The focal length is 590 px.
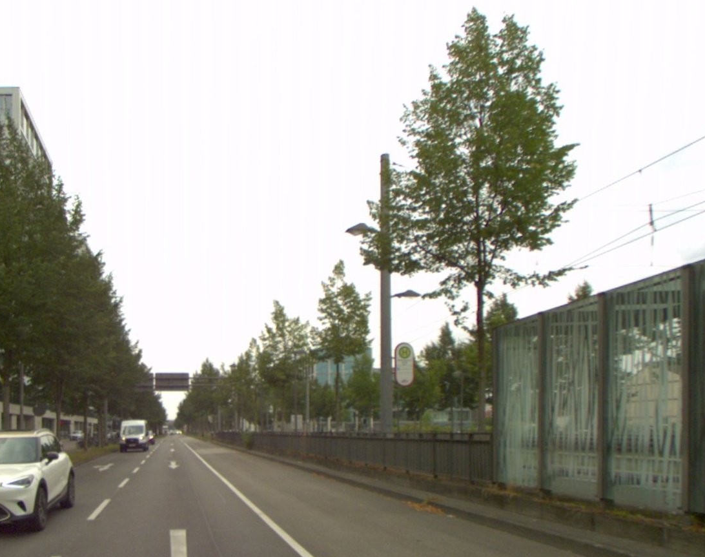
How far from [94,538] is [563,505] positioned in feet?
22.9

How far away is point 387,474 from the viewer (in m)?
14.8

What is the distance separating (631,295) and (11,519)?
27.3 feet

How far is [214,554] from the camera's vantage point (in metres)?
6.89

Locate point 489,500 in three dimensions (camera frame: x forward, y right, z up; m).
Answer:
(9.99, 2.17, -3.56)

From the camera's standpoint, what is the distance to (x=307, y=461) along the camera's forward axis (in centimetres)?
2226

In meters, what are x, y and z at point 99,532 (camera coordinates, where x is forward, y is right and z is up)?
(8.16, -3.87, -3.89)

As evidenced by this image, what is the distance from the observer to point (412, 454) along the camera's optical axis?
1353 centimetres

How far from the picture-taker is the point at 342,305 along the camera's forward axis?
21074mm

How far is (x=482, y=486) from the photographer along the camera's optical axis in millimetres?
10692

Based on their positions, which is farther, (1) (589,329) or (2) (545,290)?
(2) (545,290)

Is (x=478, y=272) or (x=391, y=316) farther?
(x=391, y=316)

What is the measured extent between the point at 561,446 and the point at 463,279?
14.3 ft

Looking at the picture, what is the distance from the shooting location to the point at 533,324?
9.99 meters

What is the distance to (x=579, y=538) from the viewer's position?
8.05 meters

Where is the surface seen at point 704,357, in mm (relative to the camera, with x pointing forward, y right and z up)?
(7268, 3395, -919)

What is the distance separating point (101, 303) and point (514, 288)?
43.0 feet

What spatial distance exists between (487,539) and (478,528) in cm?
60

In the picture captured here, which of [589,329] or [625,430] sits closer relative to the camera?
[625,430]

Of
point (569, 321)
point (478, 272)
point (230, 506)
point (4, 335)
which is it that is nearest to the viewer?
point (569, 321)

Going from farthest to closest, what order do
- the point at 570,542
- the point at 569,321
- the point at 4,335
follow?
the point at 4,335, the point at 569,321, the point at 570,542

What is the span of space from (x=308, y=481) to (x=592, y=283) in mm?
36073

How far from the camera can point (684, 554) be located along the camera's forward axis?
662 cm
